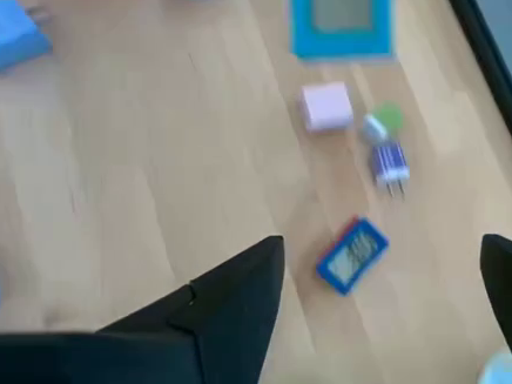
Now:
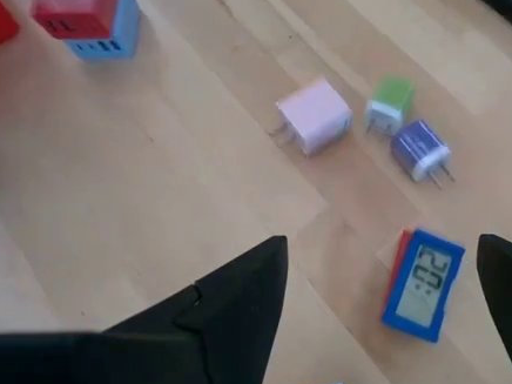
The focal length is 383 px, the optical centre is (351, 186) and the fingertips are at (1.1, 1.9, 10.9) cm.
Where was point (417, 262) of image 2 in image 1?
[354, 239]
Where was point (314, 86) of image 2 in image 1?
[334, 86]
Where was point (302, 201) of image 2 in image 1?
[291, 165]
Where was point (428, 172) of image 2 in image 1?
[387, 181]
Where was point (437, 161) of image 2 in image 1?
[397, 176]
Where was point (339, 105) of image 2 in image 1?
[347, 108]
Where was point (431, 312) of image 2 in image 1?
[349, 276]
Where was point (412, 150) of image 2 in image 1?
[383, 162]
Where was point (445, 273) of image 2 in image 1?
[369, 253]
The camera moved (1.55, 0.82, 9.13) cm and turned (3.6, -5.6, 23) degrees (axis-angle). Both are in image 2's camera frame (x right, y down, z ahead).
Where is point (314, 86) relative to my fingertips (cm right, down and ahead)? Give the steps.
Same point in image 1: (334, 86)
Lens distortion: small
Corrected for the turn = (334, 86) rotated by (-3.6, 5.6, -23) degrees = (338, 118)
Disparity in y = 118 - 86 = 32 px
Pixels from centre = 118 - 186 = -68 px
Depth = (focal length · move down - pixels from centre · move ahead) / disparity = (383 · 0.82 - (-68) · 9.13) / 32 = (314.06 - (-620.84)) / 32 = 934.9 / 32 = 29.2 cm
Right of the camera = (x - centre x) · depth / focal length = (314 - 351) · 29.2 / 383 = -2.8 cm
Down from the camera = (y - centre y) · depth / focal length = (86 - 186) · 29.2 / 383 = -7.6 cm
Offset = (right, down, depth) - fingertips = (-2.8, -7.6, 29.2) - (1.1, 1.9, 10.9) = (-3.9, -9.5, 18.3) cm
Between the fingers? no
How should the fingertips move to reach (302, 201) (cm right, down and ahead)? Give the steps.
Same point in image 1: (291, 165)
Lens distortion: small
Corrected for the turn = (291, 165) rotated by (-3.6, 5.6, -23) degrees = (329, 206)
Disparity in x = 329 - 302 = 27 px
Pixels from centre = 329 - 351 = -22 px
Depth = (focal length · move right - pixels from centre · move ahead) / disparity = (383 · 1.55 - (-22) · 9.13) / 27 = (593.65 - (-200.86)) / 27 = 794.51 / 27 = 29.4 cm
Right of the camera = (x - centre x) · depth / focal length = (302 - 351) · 29.4 / 383 = -3.8 cm
Down from the camera = (y - centre y) · depth / focal length = (201 - 186) · 29.4 / 383 = 1.2 cm
Offset = (right, down, depth) - fingertips = (-3.8, 1.2, 29.4) - (1.1, 1.9, 10.9) = (-4.9, -0.7, 18.5) cm
Between the fingers? no
